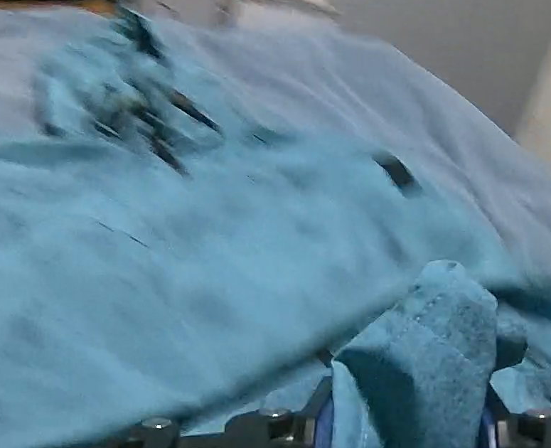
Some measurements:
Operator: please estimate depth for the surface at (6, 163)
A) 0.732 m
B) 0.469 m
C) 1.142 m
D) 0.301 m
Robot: B) 0.469 m
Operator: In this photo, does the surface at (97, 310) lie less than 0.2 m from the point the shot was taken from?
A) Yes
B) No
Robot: B) No
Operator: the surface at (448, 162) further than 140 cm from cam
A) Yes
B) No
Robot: B) No
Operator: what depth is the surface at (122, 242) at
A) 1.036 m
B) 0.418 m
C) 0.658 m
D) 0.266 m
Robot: B) 0.418 m
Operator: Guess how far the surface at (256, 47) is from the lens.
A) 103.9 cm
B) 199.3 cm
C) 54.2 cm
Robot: A) 103.9 cm
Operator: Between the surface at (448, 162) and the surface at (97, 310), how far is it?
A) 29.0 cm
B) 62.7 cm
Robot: B) 62.7 cm
